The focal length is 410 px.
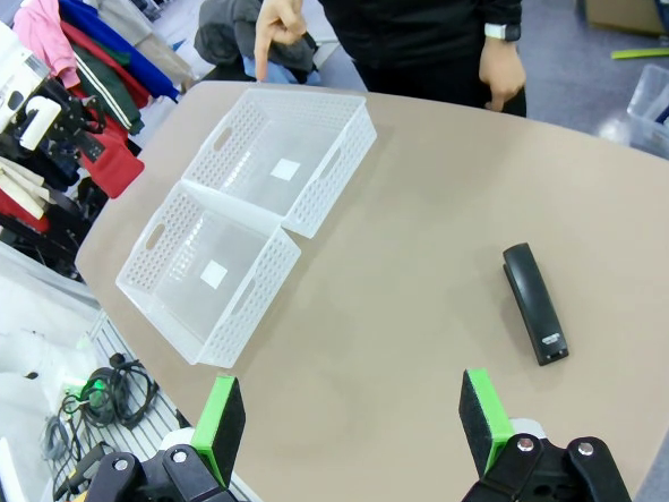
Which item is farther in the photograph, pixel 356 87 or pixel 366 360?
pixel 356 87

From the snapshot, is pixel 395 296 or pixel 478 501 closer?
pixel 478 501

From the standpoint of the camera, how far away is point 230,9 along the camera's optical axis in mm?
1945

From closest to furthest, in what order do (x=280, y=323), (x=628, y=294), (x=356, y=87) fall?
(x=628, y=294)
(x=280, y=323)
(x=356, y=87)

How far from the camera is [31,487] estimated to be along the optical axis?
105.0cm

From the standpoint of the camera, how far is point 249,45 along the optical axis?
1.971 m

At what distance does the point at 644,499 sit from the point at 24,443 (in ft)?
7.088

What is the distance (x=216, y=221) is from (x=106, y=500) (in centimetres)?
65.4

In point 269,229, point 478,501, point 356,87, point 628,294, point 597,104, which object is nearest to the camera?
point 478,501

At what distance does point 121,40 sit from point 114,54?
82 millimetres

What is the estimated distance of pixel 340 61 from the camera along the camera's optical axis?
243.1cm

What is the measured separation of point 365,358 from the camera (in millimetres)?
458

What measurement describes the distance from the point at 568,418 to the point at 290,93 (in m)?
0.609

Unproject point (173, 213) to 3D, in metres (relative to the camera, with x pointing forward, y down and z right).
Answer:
(0.693, -0.068, -0.286)

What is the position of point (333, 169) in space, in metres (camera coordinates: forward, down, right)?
(0.553, -0.111, -0.002)

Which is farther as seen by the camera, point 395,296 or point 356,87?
point 356,87

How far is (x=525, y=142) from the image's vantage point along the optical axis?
1.590 ft

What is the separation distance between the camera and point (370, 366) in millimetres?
451

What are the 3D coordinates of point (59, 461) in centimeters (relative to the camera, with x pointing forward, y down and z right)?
(83.0, 55.9, -75.3)

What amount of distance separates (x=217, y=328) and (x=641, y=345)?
1.569 ft

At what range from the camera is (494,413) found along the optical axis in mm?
102

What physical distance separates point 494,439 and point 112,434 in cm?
95.5

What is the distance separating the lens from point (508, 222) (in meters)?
0.449
